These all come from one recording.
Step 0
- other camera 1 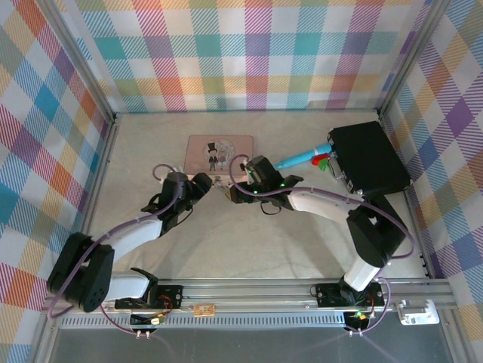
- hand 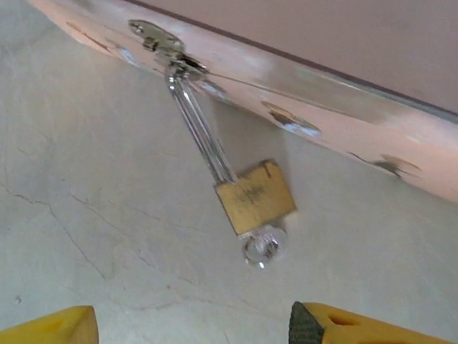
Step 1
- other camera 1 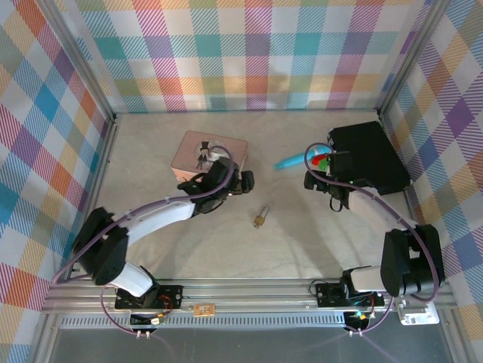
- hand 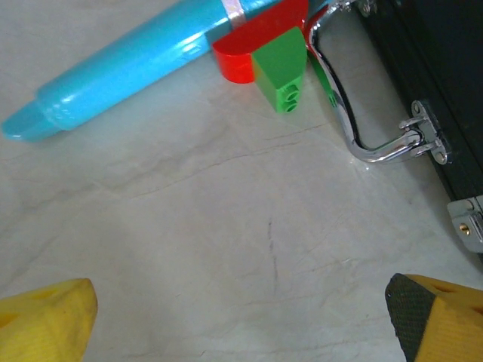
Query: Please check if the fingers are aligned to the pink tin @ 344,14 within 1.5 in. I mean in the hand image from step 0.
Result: nope
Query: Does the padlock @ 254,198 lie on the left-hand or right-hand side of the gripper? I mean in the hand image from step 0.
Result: Right, as far as I can tell.
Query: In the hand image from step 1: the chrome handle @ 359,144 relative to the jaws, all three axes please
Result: Travel 2.8 in right, 0.6 in up and 4.0 in forward.
